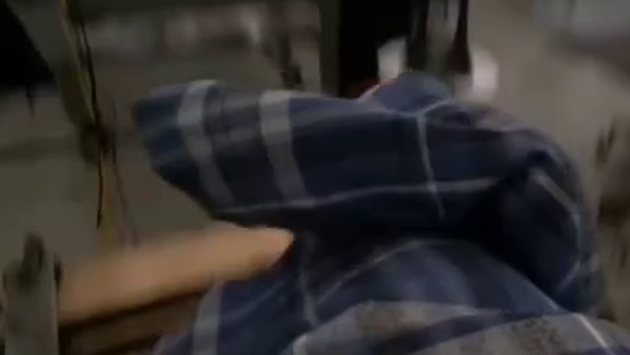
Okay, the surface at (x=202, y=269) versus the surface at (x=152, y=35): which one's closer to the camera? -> Looking at the surface at (x=202, y=269) and the surface at (x=152, y=35), what sits nearer the lens is the surface at (x=202, y=269).
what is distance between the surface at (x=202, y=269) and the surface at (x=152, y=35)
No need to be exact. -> The surface at (x=202, y=269) and the surface at (x=152, y=35) sit about 2.0 m from each other.
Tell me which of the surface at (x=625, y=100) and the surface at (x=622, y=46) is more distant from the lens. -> Ranking the surface at (x=625, y=100) and the surface at (x=622, y=46) by depth, the farther comes out as the surface at (x=622, y=46).
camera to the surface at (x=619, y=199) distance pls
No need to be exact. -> The estimated depth of the surface at (x=619, y=199) from the camera is 2.1 m.
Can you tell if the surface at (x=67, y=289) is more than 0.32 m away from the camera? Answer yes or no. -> yes
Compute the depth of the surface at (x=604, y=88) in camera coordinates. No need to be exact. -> The surface at (x=604, y=88) is at a depth of 3.0 m.
